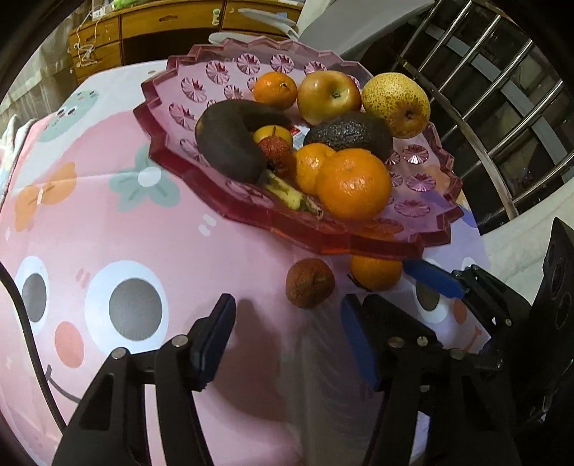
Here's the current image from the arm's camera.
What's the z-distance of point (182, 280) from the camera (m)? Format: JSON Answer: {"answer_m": 0.129}
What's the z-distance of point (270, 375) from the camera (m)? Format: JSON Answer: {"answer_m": 0.121}
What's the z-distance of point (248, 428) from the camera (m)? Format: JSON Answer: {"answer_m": 0.102}
